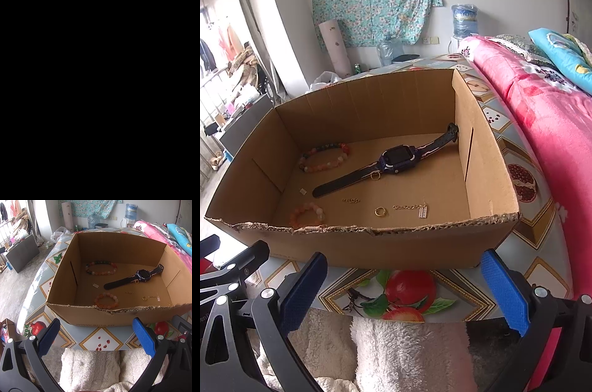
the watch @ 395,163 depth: 10.0 inches
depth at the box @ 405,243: 4.4 inches
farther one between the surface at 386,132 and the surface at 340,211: the surface at 386,132
